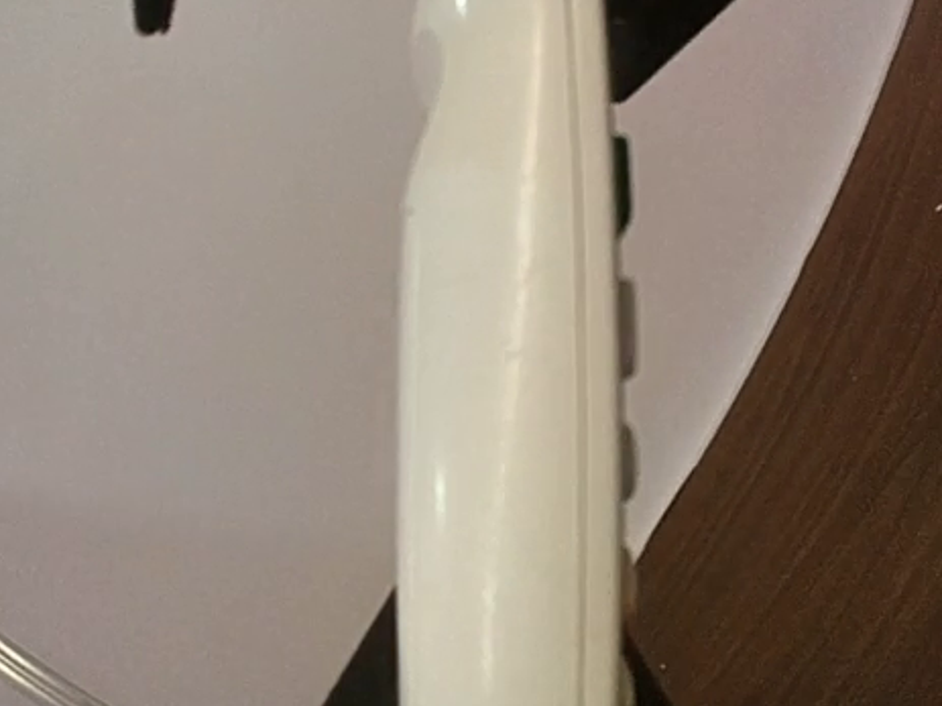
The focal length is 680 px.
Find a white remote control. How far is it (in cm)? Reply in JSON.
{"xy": [509, 353], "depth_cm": 5.1}
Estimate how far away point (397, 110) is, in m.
0.60
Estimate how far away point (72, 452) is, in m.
0.56
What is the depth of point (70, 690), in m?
0.55
